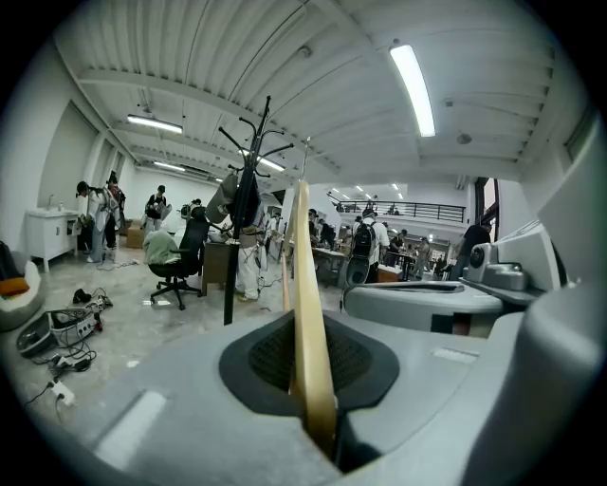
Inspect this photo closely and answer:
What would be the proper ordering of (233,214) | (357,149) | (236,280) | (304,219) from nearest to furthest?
1. (304,219)
2. (233,214)
3. (236,280)
4. (357,149)

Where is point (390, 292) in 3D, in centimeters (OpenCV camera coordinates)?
(5.6, 3.3, 8.2)

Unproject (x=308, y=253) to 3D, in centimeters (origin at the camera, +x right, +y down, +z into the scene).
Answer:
(0.4, 1.0, 11.9)

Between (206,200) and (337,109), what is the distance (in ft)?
18.037

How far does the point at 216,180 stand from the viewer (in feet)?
16.580

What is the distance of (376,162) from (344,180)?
1290 mm

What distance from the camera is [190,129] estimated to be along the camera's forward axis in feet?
7.291

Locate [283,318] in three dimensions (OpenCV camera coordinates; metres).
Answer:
(-0.013, 0.048, 0.082)

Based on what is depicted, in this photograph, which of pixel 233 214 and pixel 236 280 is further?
pixel 236 280

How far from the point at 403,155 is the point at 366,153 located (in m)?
0.749

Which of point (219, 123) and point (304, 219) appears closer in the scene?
point (304, 219)

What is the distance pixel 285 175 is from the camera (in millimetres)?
4592

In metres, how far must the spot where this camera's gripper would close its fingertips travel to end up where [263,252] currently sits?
1.961

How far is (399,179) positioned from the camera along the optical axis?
10.392 ft

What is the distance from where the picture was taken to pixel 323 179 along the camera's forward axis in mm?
4191

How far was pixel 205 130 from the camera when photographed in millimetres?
2338

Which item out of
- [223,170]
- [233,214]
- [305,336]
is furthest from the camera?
[223,170]

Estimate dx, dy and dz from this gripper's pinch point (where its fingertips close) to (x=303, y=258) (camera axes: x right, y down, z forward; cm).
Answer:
(-0.8, -4.0, 0.6)

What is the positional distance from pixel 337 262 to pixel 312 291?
3.566 metres

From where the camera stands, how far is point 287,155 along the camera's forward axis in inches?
129.49

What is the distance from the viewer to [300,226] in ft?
0.455

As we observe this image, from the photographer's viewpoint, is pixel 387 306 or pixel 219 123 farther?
pixel 219 123

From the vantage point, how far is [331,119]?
186.8cm

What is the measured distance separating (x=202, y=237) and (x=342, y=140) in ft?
9.483

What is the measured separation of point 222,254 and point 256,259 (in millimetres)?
474

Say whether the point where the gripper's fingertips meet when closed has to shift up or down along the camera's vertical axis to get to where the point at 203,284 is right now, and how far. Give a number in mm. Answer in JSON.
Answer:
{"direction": "down", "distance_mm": 533}

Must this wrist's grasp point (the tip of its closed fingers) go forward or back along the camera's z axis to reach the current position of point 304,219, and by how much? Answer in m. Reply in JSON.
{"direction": "forward", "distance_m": 0.033}
